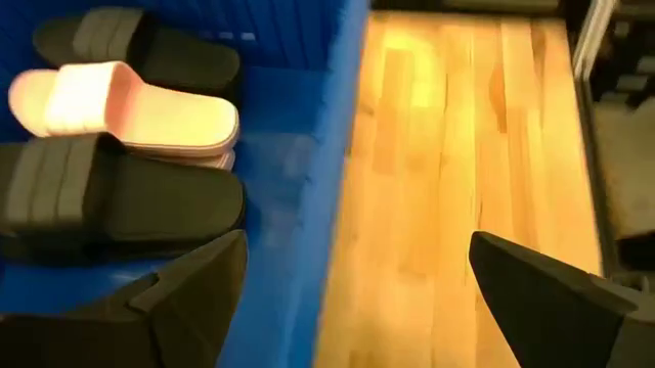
### Measuring the gap starting at the gripper and ending at the black slide at (180, 62), which direction would the ruler point, from the camera's view, left or right?
left

### Should a person facing the camera turn left to look at the pink slide at (89, 97)?
no

